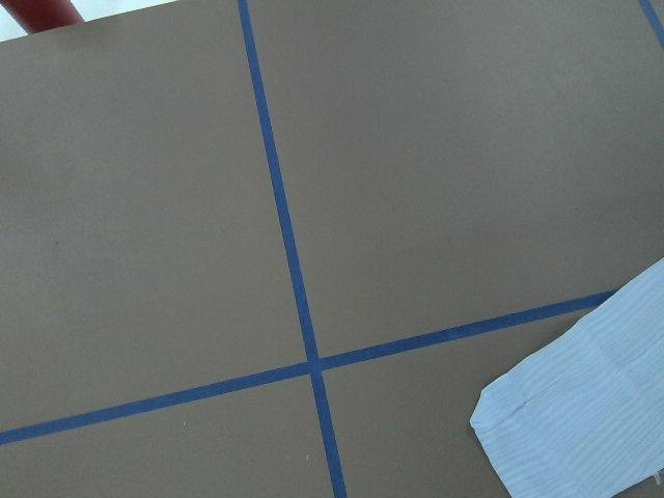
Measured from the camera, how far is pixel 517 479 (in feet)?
1.20

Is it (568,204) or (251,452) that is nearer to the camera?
(251,452)

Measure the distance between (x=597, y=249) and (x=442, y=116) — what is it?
0.18m

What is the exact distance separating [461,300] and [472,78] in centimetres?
21.7

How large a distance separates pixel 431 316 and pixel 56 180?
36.6 centimetres

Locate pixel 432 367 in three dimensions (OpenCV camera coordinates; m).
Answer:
(0.081, 0.095, 0.394)

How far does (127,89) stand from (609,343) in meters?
0.49

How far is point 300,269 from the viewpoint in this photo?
1.380ft

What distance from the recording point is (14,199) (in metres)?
0.45

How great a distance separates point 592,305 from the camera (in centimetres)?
40.2

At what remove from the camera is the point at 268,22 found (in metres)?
0.49

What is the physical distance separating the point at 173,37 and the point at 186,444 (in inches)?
15.33

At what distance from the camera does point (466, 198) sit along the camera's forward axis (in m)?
0.43

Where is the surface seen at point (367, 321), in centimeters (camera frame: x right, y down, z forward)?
(3.0, 5.8, 40.6)

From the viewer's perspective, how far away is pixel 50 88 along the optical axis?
0.48 meters

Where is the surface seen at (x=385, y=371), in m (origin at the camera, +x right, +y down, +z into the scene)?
(0.043, 0.098, 0.395)

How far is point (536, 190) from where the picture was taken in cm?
43.1

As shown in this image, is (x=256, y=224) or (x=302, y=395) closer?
(x=302, y=395)

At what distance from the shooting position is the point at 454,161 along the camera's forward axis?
1.449 ft

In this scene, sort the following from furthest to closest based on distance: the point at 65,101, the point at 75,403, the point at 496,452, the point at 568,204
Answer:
1. the point at 65,101
2. the point at 568,204
3. the point at 75,403
4. the point at 496,452

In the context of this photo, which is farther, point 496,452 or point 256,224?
point 256,224

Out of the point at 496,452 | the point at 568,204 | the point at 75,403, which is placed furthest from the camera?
the point at 568,204

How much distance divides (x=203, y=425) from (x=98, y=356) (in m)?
0.11
